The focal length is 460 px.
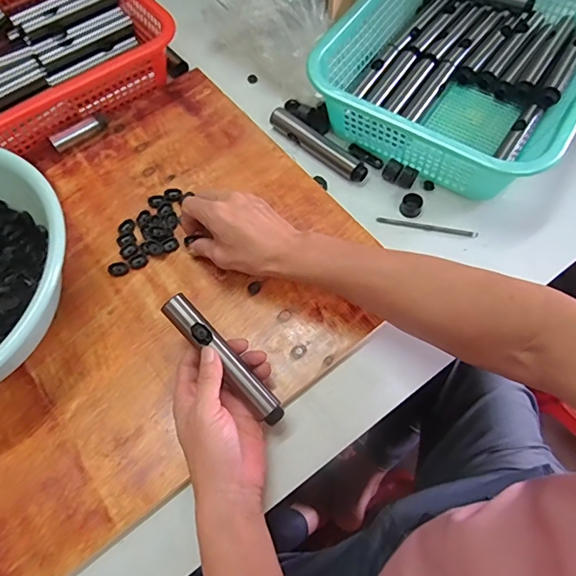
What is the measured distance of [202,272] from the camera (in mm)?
526

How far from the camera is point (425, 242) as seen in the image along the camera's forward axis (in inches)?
22.01

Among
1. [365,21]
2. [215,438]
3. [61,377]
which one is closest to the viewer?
[215,438]

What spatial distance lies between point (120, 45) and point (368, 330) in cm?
54.0

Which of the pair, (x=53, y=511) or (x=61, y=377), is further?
(x=61, y=377)

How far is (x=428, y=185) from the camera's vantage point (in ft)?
1.910

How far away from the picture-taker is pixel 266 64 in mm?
639

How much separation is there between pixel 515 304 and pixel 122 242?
417mm

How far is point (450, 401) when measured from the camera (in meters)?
0.665

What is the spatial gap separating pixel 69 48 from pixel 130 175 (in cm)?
22.2

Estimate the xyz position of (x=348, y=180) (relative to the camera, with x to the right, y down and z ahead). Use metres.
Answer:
(0.076, -0.135, 0.587)

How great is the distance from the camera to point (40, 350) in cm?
49.0

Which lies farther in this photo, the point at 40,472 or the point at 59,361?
the point at 59,361

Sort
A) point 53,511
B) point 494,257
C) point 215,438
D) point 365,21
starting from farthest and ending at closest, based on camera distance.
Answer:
point 365,21, point 494,257, point 53,511, point 215,438

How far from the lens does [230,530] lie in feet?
1.222

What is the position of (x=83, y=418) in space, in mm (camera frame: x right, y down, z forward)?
(-204, 130, 459)

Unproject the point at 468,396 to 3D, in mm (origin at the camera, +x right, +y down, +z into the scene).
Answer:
(252, 150, 648)

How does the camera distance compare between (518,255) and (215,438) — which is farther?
(518,255)

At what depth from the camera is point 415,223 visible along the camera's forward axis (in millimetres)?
561

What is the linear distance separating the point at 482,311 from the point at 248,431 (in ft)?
0.758

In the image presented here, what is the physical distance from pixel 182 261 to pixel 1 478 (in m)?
0.276

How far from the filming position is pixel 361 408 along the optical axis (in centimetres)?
45.6

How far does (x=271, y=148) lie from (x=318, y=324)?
9.70 inches
